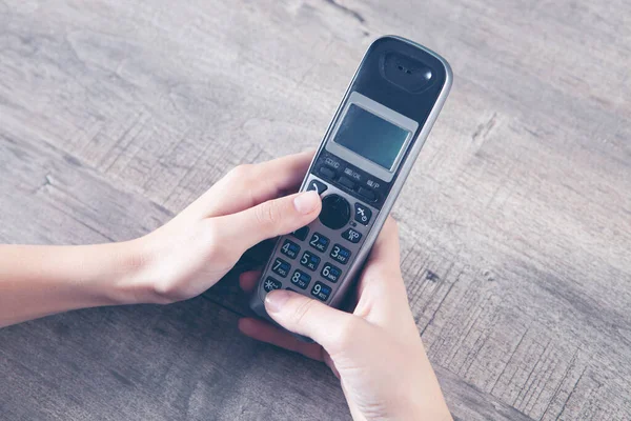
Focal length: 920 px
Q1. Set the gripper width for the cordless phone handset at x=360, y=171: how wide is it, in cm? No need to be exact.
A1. 5 cm

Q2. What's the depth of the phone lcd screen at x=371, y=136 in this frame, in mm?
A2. 476 mm

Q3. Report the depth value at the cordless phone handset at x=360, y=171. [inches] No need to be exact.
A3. 19 in

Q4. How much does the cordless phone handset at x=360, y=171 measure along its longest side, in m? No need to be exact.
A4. 0.16 m

